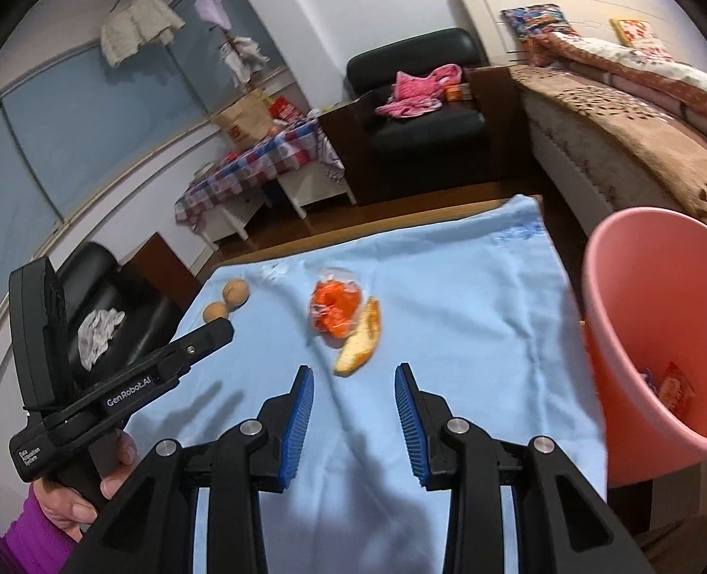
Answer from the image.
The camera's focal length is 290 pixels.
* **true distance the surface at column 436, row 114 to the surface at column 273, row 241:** 46.3 inches
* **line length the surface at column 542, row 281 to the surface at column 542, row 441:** 6.8 inches
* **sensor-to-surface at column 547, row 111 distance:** 26.5 inches
